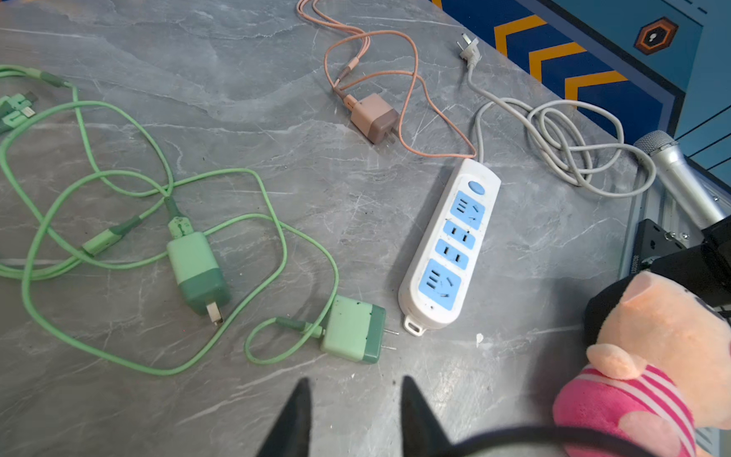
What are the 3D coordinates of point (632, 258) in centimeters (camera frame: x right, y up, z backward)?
(35.2, -3.7, -38.0)

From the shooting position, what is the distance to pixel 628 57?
489 mm

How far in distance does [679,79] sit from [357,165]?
56.0 cm

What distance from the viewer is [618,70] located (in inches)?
19.86

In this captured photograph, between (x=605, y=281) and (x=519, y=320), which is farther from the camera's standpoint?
(x=605, y=281)

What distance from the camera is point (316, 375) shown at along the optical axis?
8.65 inches

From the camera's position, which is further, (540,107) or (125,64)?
(540,107)

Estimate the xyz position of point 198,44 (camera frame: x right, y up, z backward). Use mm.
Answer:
(-203, 208, -337)

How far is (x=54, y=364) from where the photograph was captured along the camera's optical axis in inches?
7.08

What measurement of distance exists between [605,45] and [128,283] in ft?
2.422

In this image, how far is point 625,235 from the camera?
1.301 feet

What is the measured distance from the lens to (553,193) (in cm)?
39.5

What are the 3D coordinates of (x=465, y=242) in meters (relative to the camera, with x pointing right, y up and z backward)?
(0.098, -0.013, -0.279)

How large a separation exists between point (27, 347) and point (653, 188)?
75.6 centimetres

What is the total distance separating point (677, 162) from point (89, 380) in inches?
29.07

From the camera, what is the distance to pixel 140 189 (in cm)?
24.5

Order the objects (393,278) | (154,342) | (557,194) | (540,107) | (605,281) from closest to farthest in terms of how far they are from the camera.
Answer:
(154,342) → (393,278) → (605,281) → (557,194) → (540,107)

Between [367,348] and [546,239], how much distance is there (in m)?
0.272

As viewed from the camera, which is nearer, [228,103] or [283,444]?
[283,444]

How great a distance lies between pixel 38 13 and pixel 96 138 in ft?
0.589

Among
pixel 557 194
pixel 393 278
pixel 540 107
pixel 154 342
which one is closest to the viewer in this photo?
pixel 154 342

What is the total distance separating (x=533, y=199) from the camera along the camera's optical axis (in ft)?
1.240

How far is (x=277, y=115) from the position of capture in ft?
1.061
